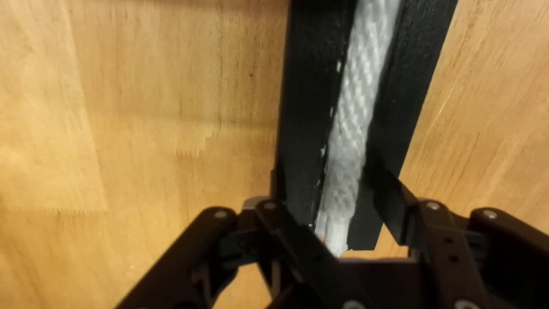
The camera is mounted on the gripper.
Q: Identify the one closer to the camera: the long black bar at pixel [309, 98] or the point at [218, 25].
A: long black bar at pixel [309, 98]
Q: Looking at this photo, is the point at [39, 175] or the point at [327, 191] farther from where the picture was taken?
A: point at [39, 175]
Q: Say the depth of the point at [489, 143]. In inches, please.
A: 8.9
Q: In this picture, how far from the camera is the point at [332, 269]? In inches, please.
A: 3.2
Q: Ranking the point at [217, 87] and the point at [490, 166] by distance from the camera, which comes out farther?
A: point at [490, 166]
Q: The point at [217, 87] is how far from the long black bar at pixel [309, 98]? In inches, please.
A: 3.1
